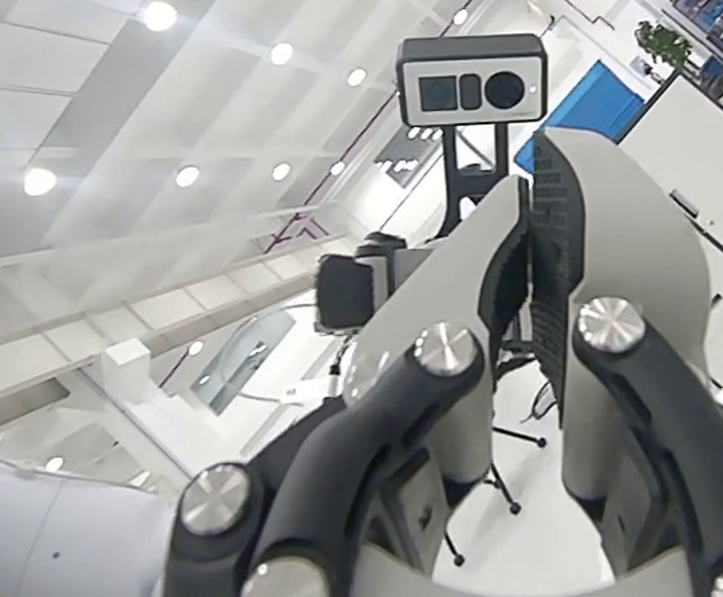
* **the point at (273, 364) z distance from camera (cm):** 663
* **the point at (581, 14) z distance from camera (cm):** 549
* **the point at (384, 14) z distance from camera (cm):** 525
